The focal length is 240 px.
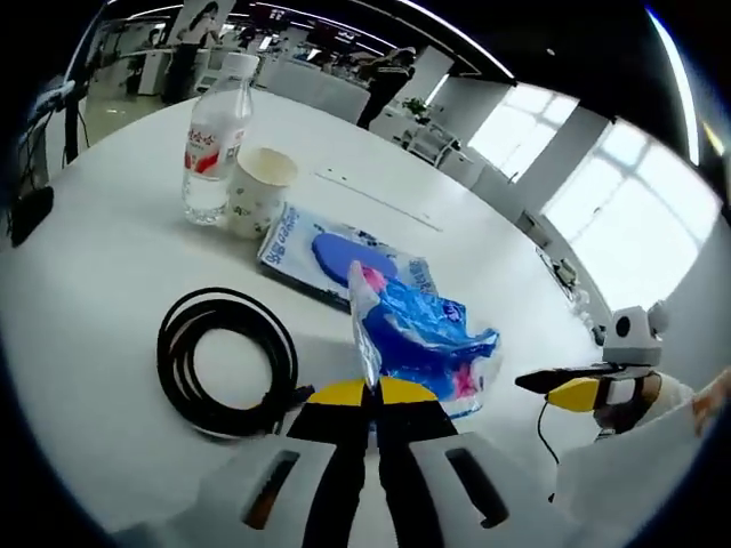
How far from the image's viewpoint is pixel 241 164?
0.175 m

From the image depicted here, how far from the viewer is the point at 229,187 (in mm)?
200

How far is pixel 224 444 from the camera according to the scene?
106 millimetres

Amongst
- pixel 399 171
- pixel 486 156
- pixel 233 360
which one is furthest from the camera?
pixel 486 156

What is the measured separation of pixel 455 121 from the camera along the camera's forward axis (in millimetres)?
4256

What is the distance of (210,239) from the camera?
205 mm

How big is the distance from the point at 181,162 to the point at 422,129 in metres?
3.178

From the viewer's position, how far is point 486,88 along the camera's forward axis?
3.521 meters

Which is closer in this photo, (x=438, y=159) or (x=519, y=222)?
(x=519, y=222)

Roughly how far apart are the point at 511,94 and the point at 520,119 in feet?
2.756

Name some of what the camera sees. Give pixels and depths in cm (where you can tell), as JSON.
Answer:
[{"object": "crumpled blue plastic bag", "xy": [428, 337]}, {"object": "flat blue packet", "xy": [331, 256], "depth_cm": 26.1}]

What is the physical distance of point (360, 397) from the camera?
3.66 inches

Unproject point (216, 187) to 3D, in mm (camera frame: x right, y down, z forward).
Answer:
(-148, -80, 184)

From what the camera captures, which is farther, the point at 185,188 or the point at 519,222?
the point at 519,222

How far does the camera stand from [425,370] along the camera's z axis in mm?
147

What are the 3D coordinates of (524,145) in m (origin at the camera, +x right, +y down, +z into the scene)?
(2.172, -1.805, 2.595)

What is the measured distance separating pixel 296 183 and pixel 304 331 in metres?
0.249

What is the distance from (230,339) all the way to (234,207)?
0.122 m
